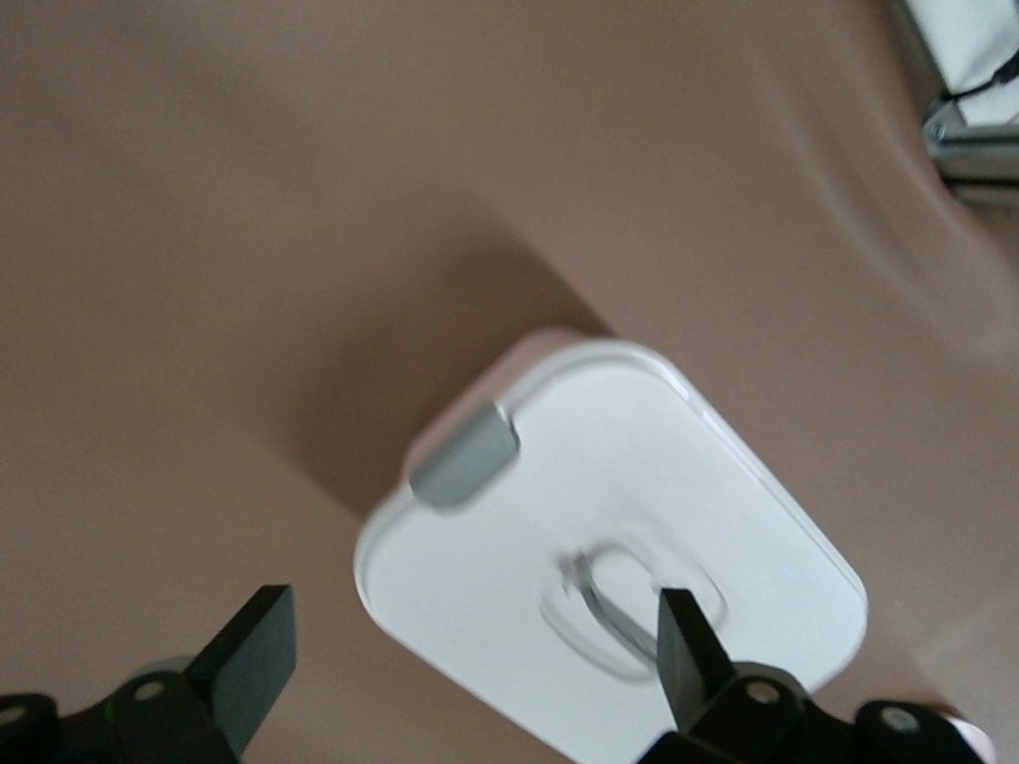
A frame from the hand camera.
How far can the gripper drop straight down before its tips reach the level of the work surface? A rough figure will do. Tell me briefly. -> The tips are 33 centimetres up.
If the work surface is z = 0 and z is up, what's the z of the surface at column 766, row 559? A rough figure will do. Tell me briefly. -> It's 15 centimetres up.
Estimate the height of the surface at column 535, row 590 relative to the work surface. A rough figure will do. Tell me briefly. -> It's 15 centimetres up.
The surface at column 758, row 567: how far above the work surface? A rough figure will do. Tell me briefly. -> Its height is 15 centimetres.
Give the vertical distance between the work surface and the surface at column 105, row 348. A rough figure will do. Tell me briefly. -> It's 0 centimetres up.
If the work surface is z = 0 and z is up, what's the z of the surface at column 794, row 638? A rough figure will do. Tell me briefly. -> Its height is 15 centimetres.
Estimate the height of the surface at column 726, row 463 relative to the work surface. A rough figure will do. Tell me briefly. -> Its height is 15 centimetres.
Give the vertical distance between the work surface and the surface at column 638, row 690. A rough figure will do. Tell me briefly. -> It's 15 centimetres up.
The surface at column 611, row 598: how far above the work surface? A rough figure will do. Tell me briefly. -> Its height is 15 centimetres.
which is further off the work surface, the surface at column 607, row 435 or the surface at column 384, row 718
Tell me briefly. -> It's the surface at column 607, row 435.
